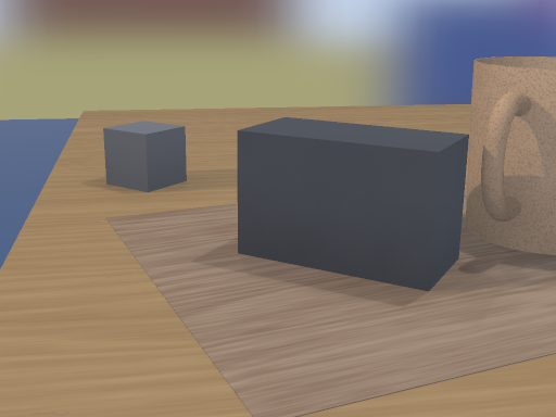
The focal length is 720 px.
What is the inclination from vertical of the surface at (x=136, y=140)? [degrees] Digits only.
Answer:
0
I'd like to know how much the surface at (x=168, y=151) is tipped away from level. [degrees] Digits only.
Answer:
90
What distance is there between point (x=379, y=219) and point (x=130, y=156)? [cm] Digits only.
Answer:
20
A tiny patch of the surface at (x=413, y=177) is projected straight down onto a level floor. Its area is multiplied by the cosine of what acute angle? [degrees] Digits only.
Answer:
90
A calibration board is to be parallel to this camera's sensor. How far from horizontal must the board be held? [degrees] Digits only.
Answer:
74
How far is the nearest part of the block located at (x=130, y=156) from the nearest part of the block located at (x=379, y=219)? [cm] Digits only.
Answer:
11
